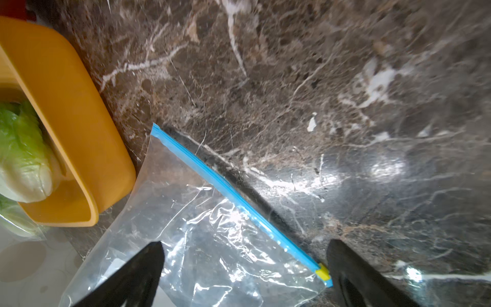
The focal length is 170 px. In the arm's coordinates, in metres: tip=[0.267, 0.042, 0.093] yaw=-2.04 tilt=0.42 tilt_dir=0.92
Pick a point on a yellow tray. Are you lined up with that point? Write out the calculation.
Yellow tray: at (43, 73)
Going straight down, the gripper lands at: (281, 175)
Error right in the image ≈ -0.246 m
Error up in the image ≈ 0.085 m
Image right, in the arm's axes = (cos(yaw), sin(yaw)) = (cos(-2.04), sin(-2.04)) = (-0.452, -0.892)
Image up, in the arm's axes = (-sin(yaw), cos(yaw)) = (0.892, -0.452)
Move = error right × image right + error up × image up = -0.246 × (-0.452, -0.892) + 0.085 × (0.892, -0.452) = (0.187, 0.181) m
Goal = tip + move = (0.267, 0.042) + (0.187, 0.181) = (0.454, 0.223) m
Length of the move = √(0.187² + 0.181²) = 0.260 m
Lined up (within 0.02 m)? 0.260 ≥ 0.02, so no
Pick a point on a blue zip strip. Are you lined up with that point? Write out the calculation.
Blue zip strip: at (178, 149)
Going straight down, the gripper lands at: (281, 175)
Error right in the image ≈ -0.120 m
Error up in the image ≈ 0.010 m
Image right, in the arm's axes = (cos(yaw), sin(yaw)) = (cos(-2.04), sin(-2.04)) = (-0.452, -0.892)
Image up, in the arm's axes = (-sin(yaw), cos(yaw)) = (0.892, -0.452)
Move = error right × image right + error up × image up = -0.120 × (-0.452, -0.892) + 0.010 × (0.892, -0.452) = (0.063, 0.103) m
Goal = tip + move = (0.267, 0.042) + (0.063, 0.103) = (0.330, 0.145) m
Length of the move = √(0.063² + 0.103²) = 0.121 m
Lined up (within 0.02 m)? 0.121 ≥ 0.02, so no
